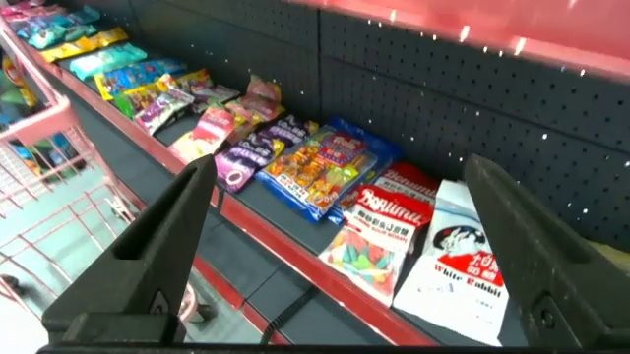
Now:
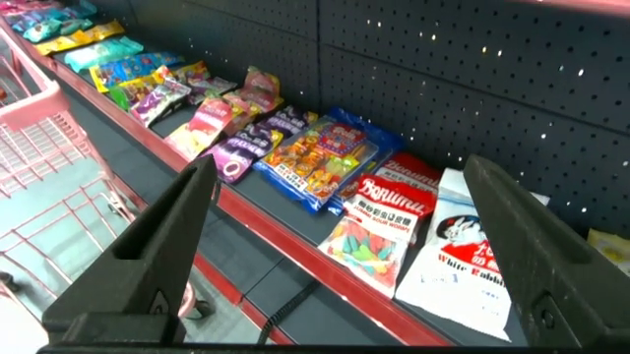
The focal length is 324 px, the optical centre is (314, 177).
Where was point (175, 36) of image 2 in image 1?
[178, 44]
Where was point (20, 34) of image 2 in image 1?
[25, 41]
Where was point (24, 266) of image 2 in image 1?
[29, 270]
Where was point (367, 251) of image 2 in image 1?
[366, 260]
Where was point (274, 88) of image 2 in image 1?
[275, 97]
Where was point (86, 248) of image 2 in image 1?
[90, 251]
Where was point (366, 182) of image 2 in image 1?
[366, 192]
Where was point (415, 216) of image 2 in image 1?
[413, 227]
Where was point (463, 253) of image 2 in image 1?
[458, 263]
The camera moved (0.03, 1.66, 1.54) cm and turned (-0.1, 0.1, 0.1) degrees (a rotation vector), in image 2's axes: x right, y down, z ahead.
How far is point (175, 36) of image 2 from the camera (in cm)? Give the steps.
Same point in image 1: (178, 44)
Lens distortion: small
Corrected for the turn = (178, 44) rotated by (0.1, -0.1, -0.1) degrees = (177, 43)
Disparity in y = 43 - 36 = 7 px, too small to triangulate
Depth by eye ≈ 98.9 cm
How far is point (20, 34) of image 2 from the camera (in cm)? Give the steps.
Same point in image 1: (25, 41)
Lens distortion: small
Corrected for the turn = (25, 41) rotated by (0.1, -0.1, -0.1) degrees = (24, 41)
Disparity in y = 41 - 34 = 7 px, too small to triangulate
Depth by eye ≈ 117.9 cm
